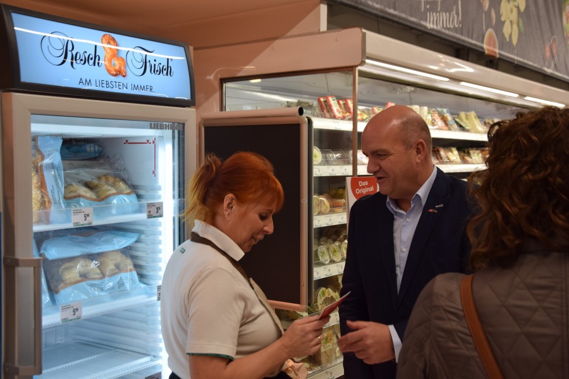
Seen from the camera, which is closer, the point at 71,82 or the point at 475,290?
the point at 475,290

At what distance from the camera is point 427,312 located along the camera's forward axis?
1.27 meters

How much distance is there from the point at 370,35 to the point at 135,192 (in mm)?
1575

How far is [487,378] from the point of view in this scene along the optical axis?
3.85 feet

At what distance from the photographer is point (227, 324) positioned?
5.53 feet

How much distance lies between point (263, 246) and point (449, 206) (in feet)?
3.99

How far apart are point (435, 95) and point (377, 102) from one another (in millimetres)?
1111

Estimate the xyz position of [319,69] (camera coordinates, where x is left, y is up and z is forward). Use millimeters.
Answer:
(-212, 724, 3338)

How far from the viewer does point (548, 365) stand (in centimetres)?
113

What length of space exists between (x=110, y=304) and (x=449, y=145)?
456cm

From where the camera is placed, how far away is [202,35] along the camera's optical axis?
4047 mm

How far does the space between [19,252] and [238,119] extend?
144 cm

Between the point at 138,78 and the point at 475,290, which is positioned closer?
the point at 475,290

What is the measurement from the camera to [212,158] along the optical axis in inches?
80.3

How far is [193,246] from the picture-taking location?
73.4 inches

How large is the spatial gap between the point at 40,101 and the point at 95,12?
144 centimetres

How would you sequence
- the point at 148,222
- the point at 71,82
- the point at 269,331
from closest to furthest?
1. the point at 269,331
2. the point at 71,82
3. the point at 148,222

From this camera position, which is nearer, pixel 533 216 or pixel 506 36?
pixel 533 216

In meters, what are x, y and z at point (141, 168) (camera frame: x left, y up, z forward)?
(0.75, 0.11, 2.91)

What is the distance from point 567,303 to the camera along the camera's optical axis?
3.69 ft

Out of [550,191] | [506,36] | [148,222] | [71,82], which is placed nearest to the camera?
[550,191]

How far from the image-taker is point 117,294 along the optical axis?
8.76ft

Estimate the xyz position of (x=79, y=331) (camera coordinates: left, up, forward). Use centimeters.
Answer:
(109, -75, 292)
